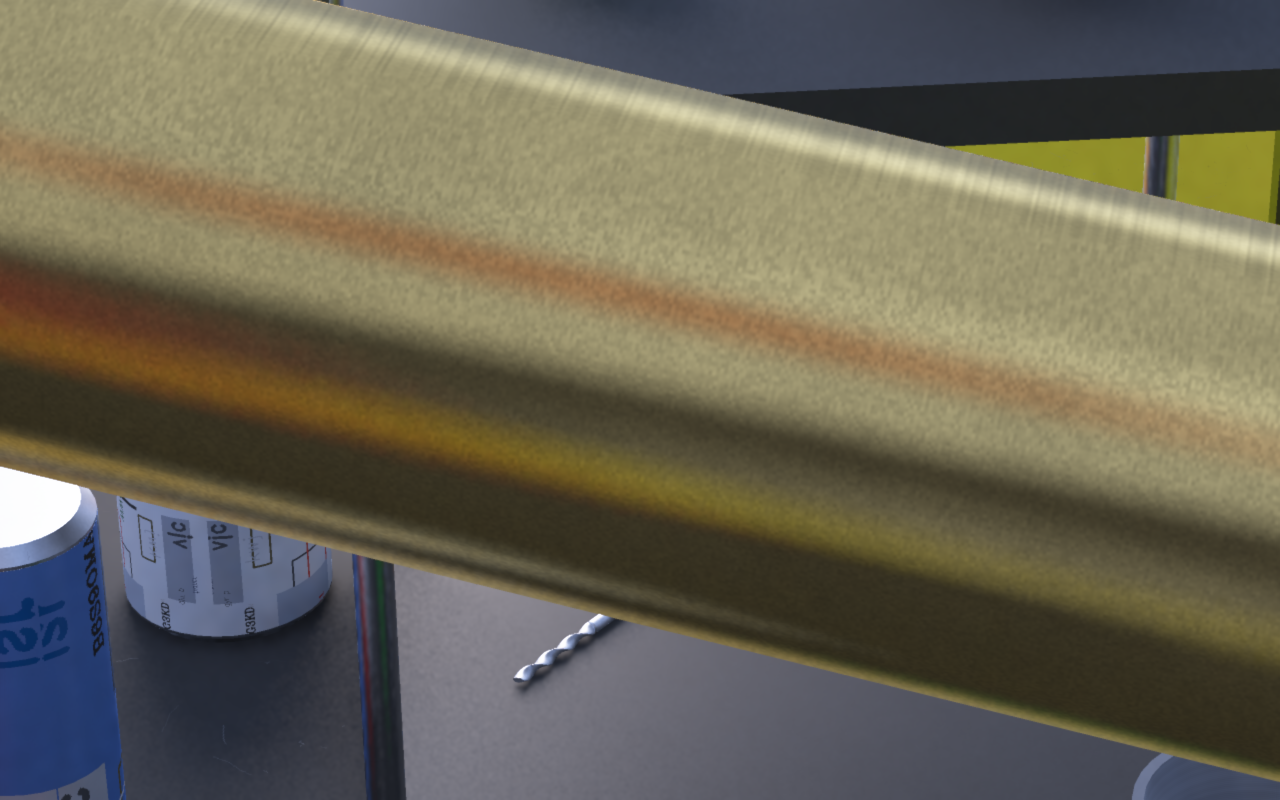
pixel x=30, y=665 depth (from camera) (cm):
102.4
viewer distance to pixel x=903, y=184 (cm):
46.1
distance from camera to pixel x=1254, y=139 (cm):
346.6
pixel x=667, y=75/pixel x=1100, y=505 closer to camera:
pixel x=1100, y=505
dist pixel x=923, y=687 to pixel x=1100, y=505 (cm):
4.0
